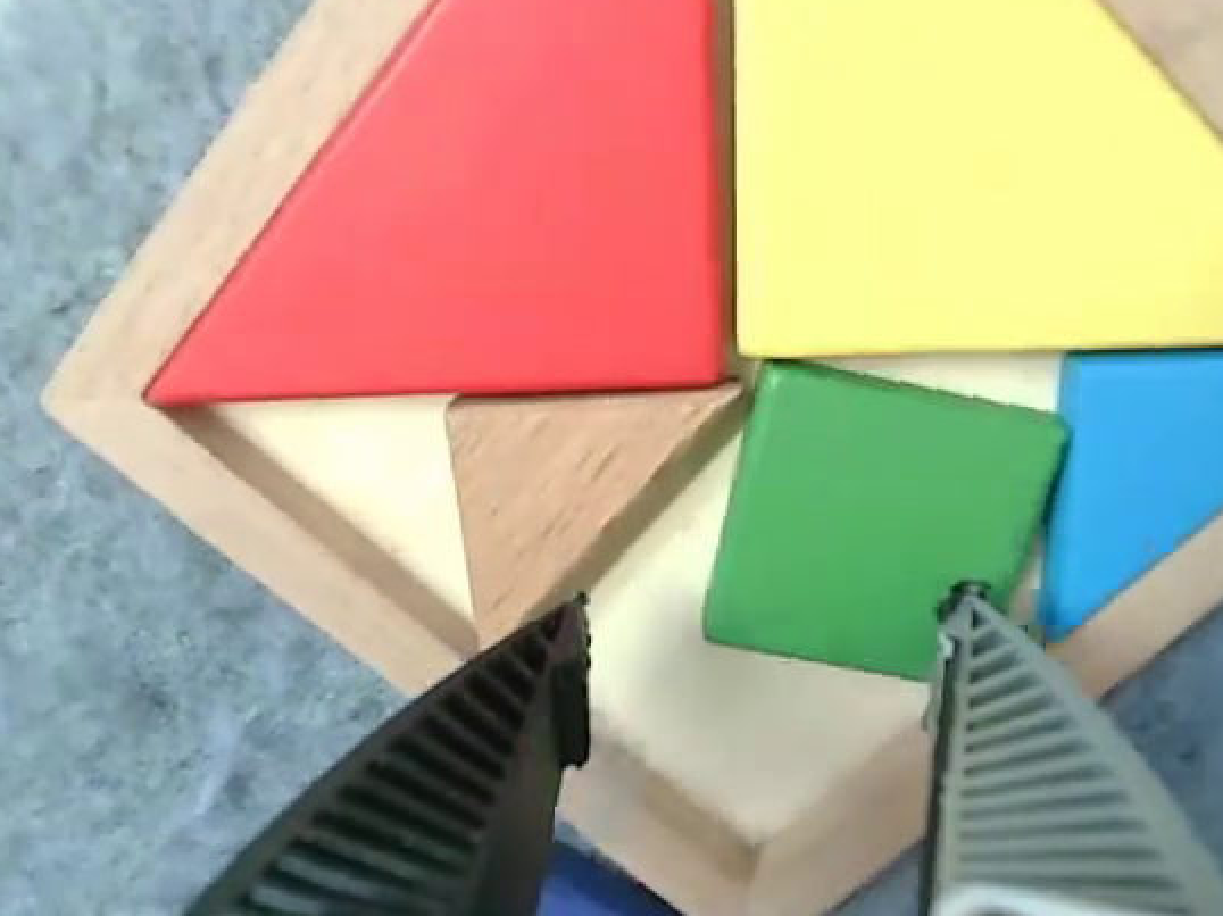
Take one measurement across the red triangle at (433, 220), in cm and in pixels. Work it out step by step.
True size ≈ 4.4 cm
Opposite edges: (427, 14), (439, 391)
Apparent size = sqrt((439 - 427)^2 + (391 - 14)^2) = 377 px
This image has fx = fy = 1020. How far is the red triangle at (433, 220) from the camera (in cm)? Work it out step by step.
Depth = focal length * true size / apparent size = 1020 * 4.4 / 377 = 11.9 cm
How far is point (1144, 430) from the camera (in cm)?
12.8
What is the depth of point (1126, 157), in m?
0.117
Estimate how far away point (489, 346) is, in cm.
13.0
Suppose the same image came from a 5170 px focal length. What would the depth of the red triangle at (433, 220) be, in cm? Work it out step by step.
Depth = focal length * true size / apparent size = 5170 * 4.4 / 377 = 60.3 cm
